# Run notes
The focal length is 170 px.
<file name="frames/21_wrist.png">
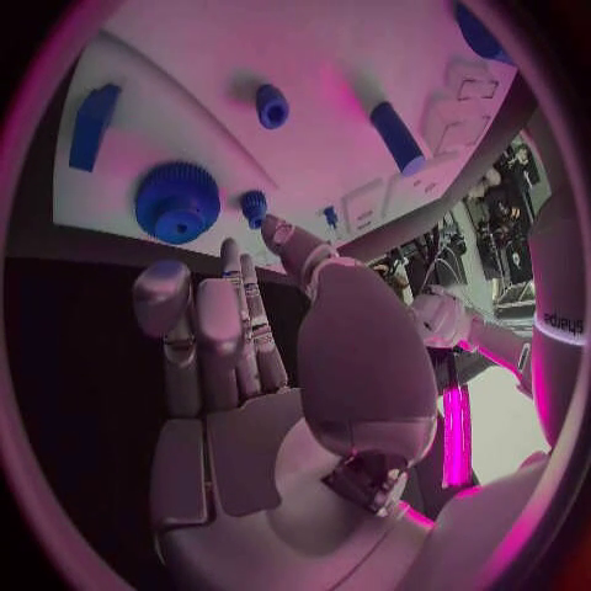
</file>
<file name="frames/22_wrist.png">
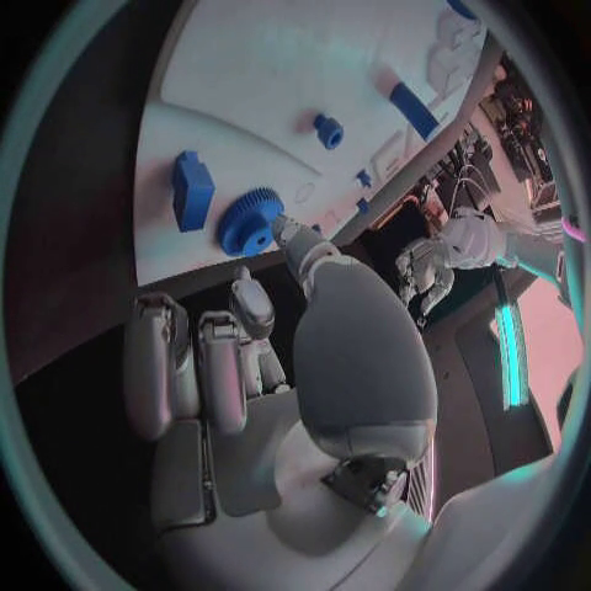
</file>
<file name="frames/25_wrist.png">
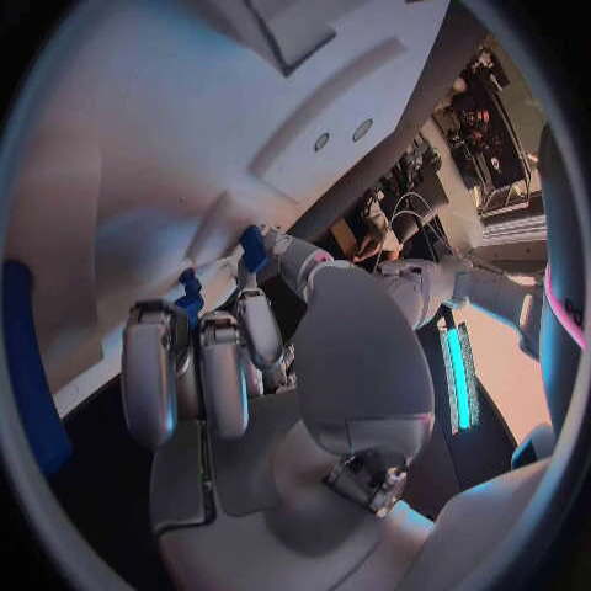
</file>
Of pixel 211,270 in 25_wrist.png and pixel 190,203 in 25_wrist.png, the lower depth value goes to pixel 190,203 in 25_wrist.png.
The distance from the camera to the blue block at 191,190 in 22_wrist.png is 5 cm.
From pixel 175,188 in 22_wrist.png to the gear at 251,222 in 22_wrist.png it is 6 cm.
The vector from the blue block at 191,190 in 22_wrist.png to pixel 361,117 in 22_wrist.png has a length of 13 cm.
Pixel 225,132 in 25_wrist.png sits 5 cm from the camera.
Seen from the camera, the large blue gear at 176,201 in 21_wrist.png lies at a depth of 8 cm.
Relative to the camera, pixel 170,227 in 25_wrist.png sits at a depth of 7 cm.
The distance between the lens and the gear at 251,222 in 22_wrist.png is 12 cm.
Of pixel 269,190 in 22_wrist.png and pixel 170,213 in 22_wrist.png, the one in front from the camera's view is pixel 170,213 in 22_wrist.png.
